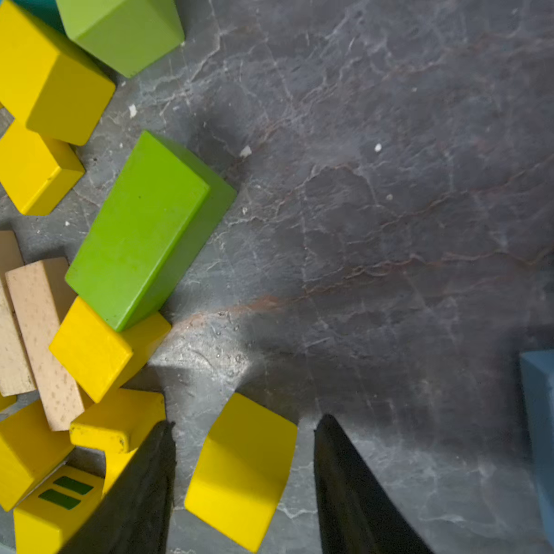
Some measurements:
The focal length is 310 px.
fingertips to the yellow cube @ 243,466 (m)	0.015
